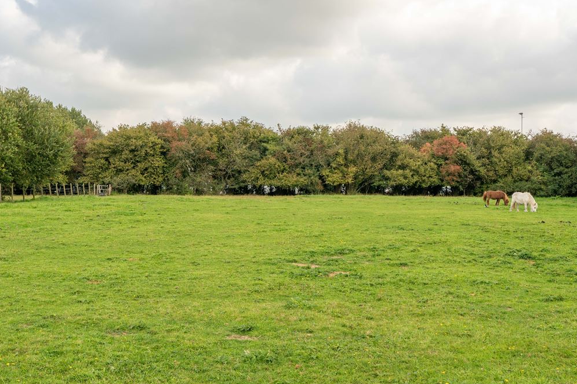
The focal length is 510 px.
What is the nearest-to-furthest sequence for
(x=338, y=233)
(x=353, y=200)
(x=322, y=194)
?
(x=338, y=233), (x=353, y=200), (x=322, y=194)

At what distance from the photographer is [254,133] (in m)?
71.8

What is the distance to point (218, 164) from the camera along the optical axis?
232ft

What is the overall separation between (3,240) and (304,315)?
50.3 ft

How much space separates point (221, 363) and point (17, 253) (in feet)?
42.3

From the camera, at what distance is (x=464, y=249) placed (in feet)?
61.3

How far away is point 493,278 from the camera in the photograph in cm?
1470

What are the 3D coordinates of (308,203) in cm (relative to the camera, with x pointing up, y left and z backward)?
(-100, -179, -4466)

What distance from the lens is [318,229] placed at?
24.6 m

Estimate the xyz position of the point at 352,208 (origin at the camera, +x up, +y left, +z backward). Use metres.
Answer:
(-1.27, -4.78, -37.62)

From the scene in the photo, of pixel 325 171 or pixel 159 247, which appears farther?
pixel 325 171

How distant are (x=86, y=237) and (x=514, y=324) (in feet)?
57.5

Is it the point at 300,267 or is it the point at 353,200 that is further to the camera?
the point at 353,200

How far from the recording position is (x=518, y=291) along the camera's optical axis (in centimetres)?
1333

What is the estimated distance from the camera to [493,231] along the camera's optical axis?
910 inches

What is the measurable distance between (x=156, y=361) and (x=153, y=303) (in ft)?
12.1

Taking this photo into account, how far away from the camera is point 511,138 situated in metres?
70.7

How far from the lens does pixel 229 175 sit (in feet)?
235

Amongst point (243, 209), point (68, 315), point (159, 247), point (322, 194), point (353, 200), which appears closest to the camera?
point (68, 315)

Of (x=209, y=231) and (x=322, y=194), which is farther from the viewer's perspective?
(x=322, y=194)

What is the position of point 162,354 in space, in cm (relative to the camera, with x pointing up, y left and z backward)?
(-286, 221, -878)

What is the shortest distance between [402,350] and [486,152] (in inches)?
2635

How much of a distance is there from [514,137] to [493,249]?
5892 cm
